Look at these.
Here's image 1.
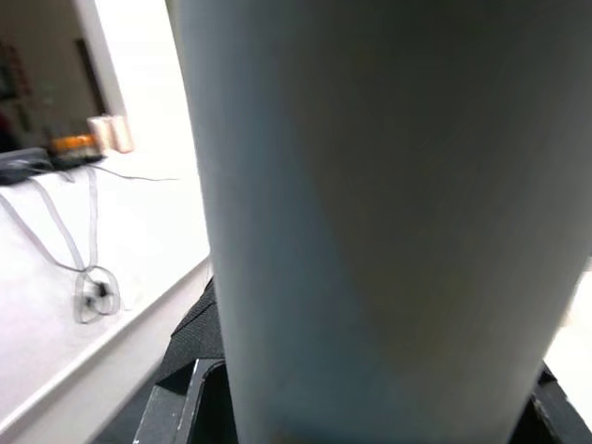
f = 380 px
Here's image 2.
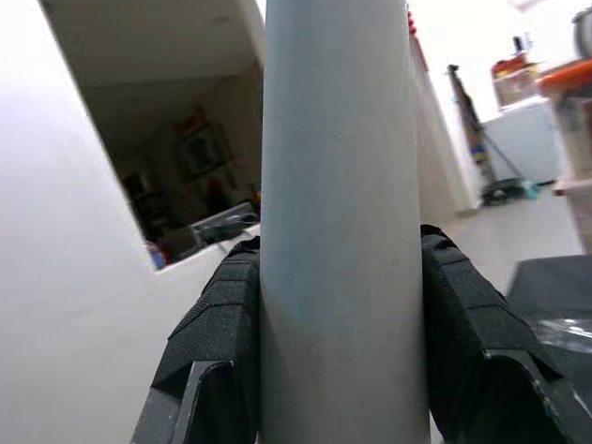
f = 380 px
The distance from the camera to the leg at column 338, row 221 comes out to 6.9 centimeters.
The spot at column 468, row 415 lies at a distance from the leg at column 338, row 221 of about 4.0 centimeters.
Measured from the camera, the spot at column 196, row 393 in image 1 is 6.4 centimeters away.
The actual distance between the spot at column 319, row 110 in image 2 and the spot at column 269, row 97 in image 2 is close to 1.4 centimeters.
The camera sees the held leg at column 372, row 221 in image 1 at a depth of 4.5 centimeters.
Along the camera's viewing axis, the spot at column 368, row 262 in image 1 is 4.7 centimeters out.
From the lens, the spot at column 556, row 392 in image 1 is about 6.5 centimeters away.
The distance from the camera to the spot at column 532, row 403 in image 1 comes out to 6.4 centimeters.
